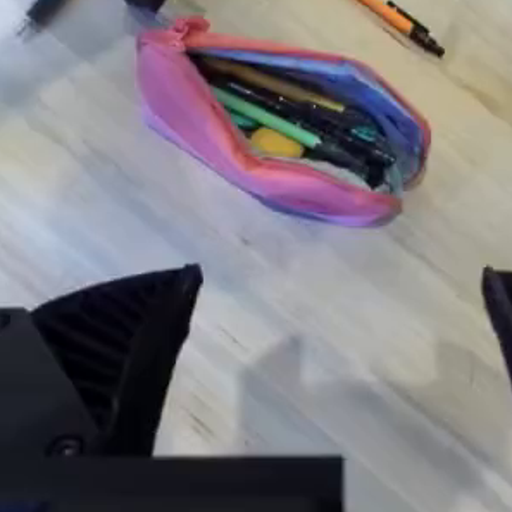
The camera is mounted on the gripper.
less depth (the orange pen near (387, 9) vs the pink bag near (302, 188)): The pink bag
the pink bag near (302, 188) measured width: 104mm
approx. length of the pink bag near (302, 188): 218mm
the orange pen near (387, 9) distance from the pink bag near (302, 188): 196mm
